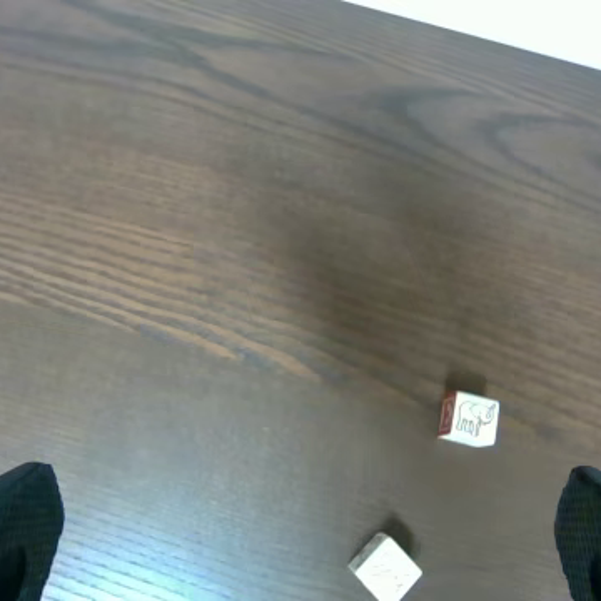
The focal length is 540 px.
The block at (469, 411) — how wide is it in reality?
It's about 3.7 cm across.
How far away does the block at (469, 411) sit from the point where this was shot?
Approximately 36.3 cm.
